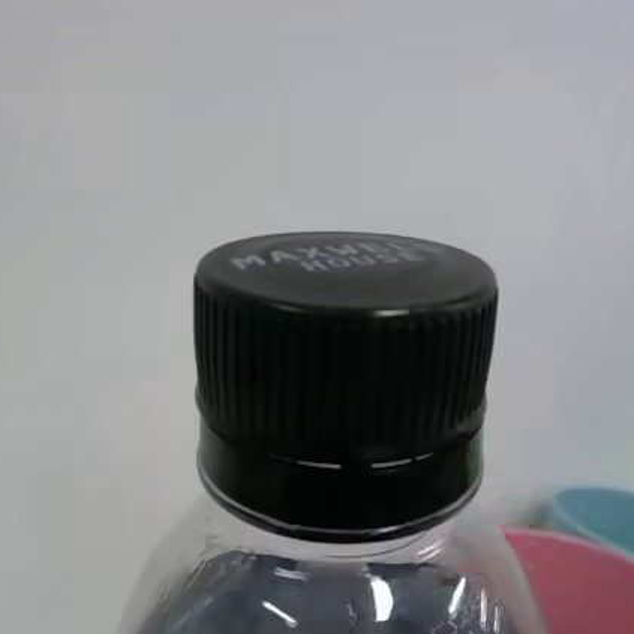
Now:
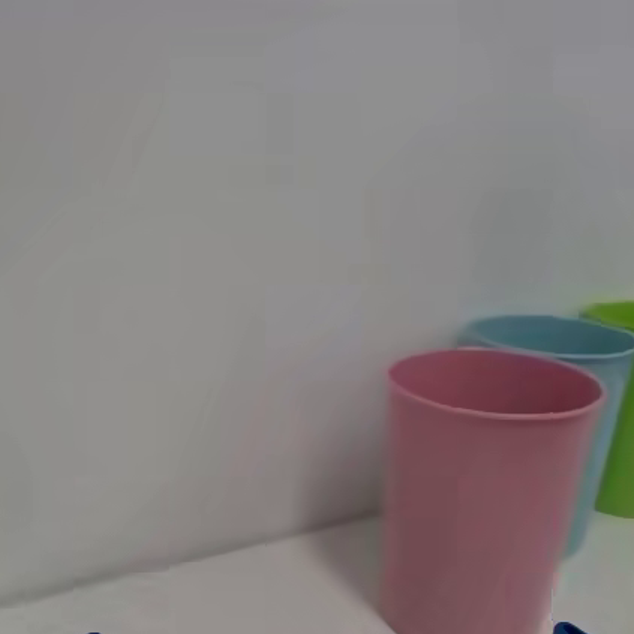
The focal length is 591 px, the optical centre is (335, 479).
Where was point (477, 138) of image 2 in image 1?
[601, 277]
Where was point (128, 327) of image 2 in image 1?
[125, 429]
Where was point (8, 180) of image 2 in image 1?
[8, 231]
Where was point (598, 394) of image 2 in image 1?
out of view
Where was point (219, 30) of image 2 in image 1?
[312, 103]
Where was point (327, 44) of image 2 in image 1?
[441, 140]
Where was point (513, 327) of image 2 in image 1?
[607, 503]
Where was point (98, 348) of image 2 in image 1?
[81, 449]
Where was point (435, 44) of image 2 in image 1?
[570, 163]
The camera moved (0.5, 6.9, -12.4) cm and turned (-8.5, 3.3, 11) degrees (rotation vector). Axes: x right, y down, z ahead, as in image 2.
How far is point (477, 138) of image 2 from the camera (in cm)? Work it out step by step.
Match in image 1: (601, 277)
Lens distortion: small
Without the rotation = (601, 277) rotated by (8.5, -3.3, -11) degrees = (525, 132)
Shift in x = 525 - 477 = 48 px
Pixels from centre = 525 - 335 = 190 px
Depth = (focal length * move right - pixels from centre * move ahead) / shift = (591 * 0.5 - 190 * (-12.4)) / 48 = (295.5 - (-2356)) / 48 = 2651.5 / 48 = 55.2 cm
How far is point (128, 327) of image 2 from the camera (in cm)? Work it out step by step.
Match in image 1: (125, 429)
Lens distortion: small
Without the rotation = (125, 429) rotated by (8.5, -3.3, -11) degrees = (67, 384)
Shift in x = 67 - 128 = -61 px
Pixels from centre = 67 - 335 = -268 px
Depth = (focal length * move right - pixels from centre * move ahead) / shift = (591 * 0.5 - (-268) * (-12.4)) / (-61) = (295.5 - 3323.2) / (-61) = -3027.7 / (-61) = 49.6 cm
